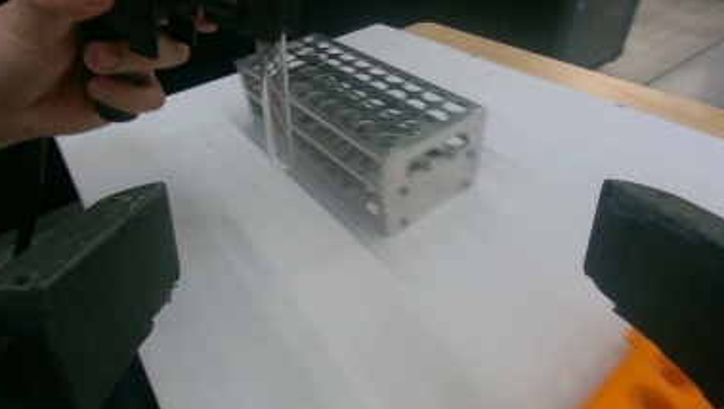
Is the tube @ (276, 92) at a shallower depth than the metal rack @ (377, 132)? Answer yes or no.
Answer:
yes
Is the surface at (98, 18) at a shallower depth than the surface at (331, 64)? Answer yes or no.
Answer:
yes
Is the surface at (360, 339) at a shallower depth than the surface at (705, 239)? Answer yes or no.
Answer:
no
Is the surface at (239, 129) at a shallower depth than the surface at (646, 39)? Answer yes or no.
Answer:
yes
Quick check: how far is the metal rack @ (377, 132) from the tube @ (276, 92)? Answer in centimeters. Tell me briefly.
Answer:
roughly 10.8 cm
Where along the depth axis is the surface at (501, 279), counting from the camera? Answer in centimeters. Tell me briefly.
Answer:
Its depth is about 28.7 cm.
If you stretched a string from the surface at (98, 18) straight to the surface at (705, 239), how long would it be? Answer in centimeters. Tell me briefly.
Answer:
Estimated: 27.2 cm.
